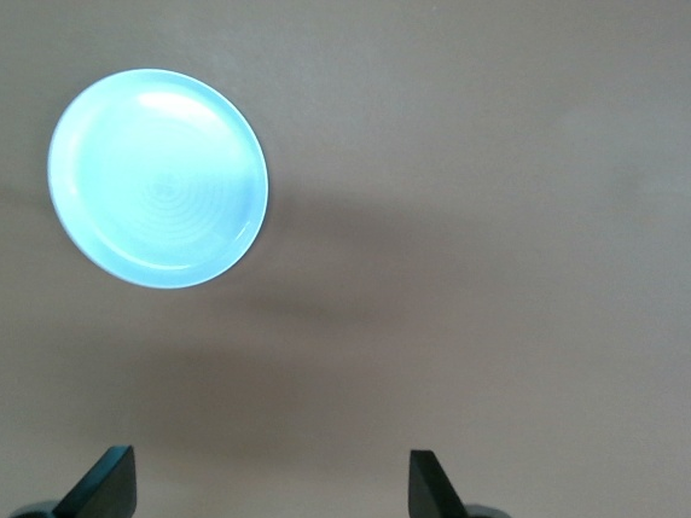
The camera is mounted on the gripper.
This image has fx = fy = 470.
Operator: Give me the width of the plate, please. Report lengths in mm.
Robot: 187 mm
Operator: Depth to the plate, please. Report lengths in mm.
Robot: 408 mm
